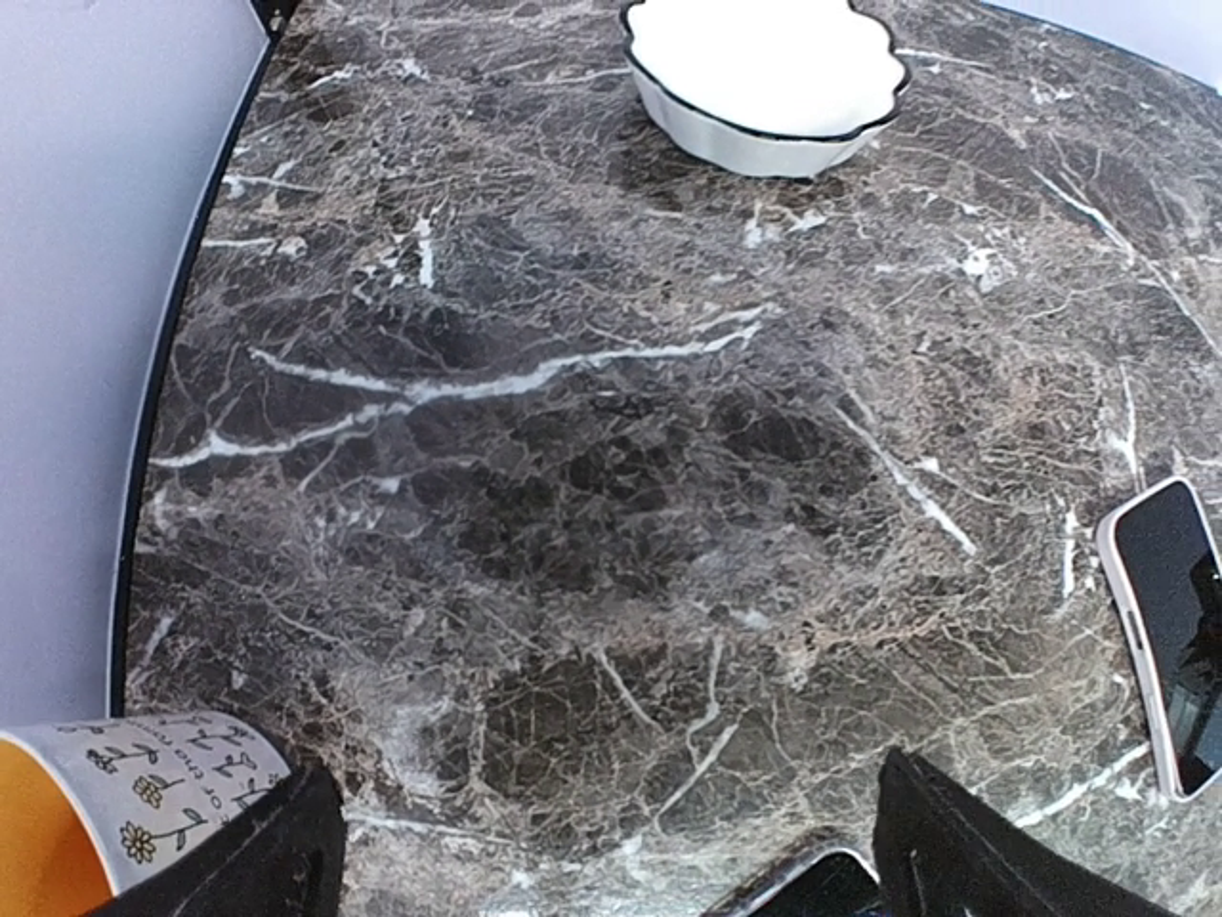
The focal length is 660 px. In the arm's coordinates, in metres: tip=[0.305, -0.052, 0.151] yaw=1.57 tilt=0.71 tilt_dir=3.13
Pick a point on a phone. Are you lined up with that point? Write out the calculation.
Phone: at (1156, 543)
Going straight down, the gripper lands at: (606, 719)
Error right in the picture ≈ 0.256 m
Error up in the picture ≈ 0.049 m
Picture right, in the arm's axes = (cos(yaw), sin(yaw)) = (cos(1.57), sin(1.57)) = (0.001, 1.000)
Picture up, in the arm's axes = (-sin(yaw), cos(yaw)) = (-1.000, 0.001)
Move = error right · picture right + error up · picture up = 0.256 · (0.001, 1.000) + 0.049 · (-1.000, 0.001) = (-0.049, 0.256) m
Goal = tip + move = (0.305, -0.052) + (-0.049, 0.256) = (0.256, 0.204) m
Length of the move = √((-0.049)² + 0.256²) = 0.261 m
Lined up (within 0.02 m)? 0.261 ≥ 0.02, so no
